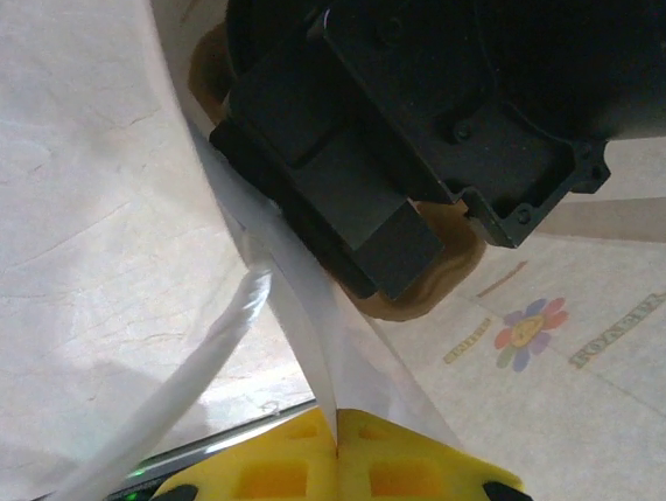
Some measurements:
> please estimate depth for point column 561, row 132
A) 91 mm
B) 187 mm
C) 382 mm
A
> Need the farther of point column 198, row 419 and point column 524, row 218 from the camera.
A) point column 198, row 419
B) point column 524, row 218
A
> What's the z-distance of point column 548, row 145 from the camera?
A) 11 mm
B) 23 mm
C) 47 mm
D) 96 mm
D
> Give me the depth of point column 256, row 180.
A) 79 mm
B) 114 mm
B
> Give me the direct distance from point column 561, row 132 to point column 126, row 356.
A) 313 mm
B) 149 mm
A
